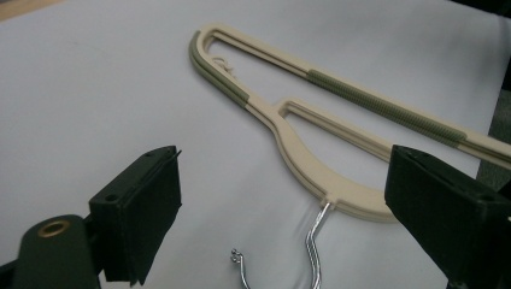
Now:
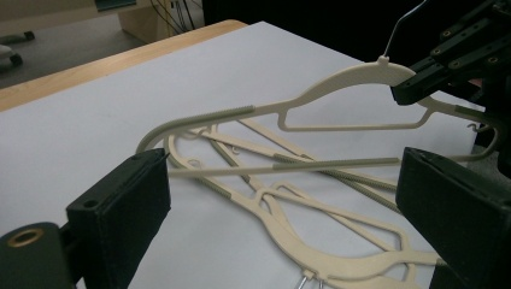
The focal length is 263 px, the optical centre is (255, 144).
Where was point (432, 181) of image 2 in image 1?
on the gripper
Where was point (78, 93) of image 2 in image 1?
[36, 19]
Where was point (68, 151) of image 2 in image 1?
[27, 83]
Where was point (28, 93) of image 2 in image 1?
out of view
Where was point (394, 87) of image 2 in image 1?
moved
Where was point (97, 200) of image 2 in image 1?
on the gripper
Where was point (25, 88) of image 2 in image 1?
out of view
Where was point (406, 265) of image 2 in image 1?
hidden
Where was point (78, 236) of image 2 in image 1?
on the gripper
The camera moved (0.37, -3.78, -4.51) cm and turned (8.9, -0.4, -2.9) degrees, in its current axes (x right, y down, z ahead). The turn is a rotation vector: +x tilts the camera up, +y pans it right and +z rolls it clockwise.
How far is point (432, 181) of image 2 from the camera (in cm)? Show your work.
In image 1: it moves with the camera, so can't triangulate
Depth: about 7.8 cm
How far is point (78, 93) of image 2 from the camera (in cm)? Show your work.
In image 1: (36, 19)
Lens distortion: small
Corrected for the turn = (36, 19) rotated by (-8.9, 0.4, 2.9) degrees = (57, 57)
Disparity in y = 57 - 93 = -36 px
Pixels from centre = 57 - 144 = -87 px
Depth = (focal length * move down - pixels from centre * move ahead) / disparity = (263 * (-3.78) - (-87) * (-4.51)) / (-36) = (-994.14 - 392.37) / (-36) = -1386.51 / (-36) = 38.5 cm
